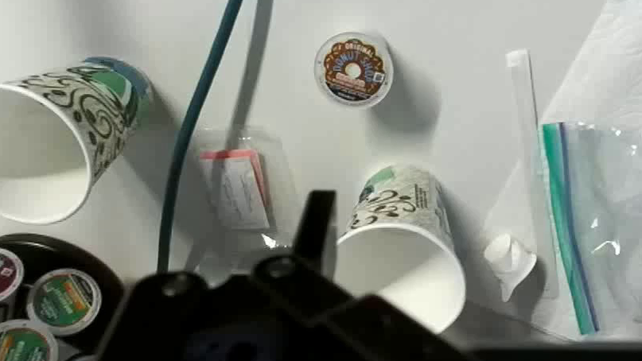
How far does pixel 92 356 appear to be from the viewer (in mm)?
445

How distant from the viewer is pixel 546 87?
0.387 metres

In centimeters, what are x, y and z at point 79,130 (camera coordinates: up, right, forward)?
(3.0, -13.7, 35.1)

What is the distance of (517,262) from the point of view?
43.6cm

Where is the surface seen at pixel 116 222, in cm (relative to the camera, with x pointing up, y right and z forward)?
(-3.4, -16.8, 51.0)

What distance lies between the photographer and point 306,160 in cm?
44.9

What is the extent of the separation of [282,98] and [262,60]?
0.099ft

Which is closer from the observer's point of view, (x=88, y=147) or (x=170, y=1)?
(x=88, y=147)

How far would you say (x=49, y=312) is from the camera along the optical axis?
45.8cm

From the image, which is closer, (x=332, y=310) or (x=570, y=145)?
(x=332, y=310)

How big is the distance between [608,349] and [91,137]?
329mm

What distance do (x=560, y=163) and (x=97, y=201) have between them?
0.368m

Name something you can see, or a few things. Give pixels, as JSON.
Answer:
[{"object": "cable", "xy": [218, 46]}]

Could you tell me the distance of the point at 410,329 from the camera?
0.297ft

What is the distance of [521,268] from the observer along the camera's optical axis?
437mm

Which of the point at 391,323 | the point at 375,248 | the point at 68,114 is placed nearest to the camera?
the point at 391,323

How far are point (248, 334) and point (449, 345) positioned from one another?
0.144 feet

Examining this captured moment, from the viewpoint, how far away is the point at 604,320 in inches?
17.75
